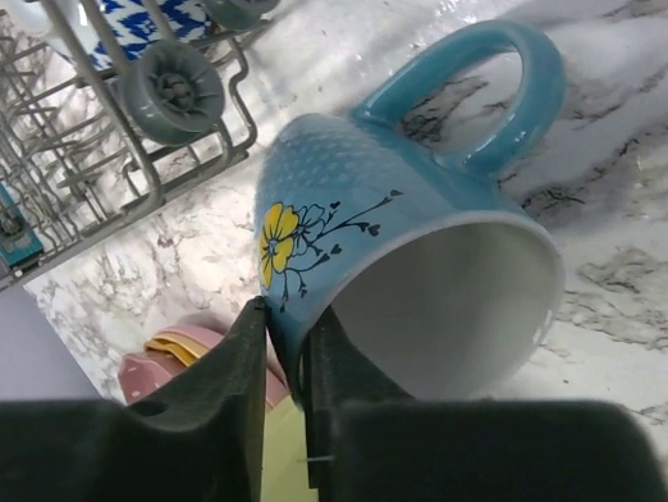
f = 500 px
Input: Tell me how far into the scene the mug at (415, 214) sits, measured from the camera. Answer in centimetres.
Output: It's 11.9 centimetres away.
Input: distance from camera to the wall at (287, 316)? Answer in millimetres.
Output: It's 126 millimetres away.
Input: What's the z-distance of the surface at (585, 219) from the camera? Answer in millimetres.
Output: The depth is 180 millimetres.
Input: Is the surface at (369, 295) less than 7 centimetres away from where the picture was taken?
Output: No
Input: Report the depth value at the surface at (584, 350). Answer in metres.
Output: Estimated at 0.209 metres.
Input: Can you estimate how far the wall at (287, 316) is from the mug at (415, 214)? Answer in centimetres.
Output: About 4.0 centimetres, straight-line.
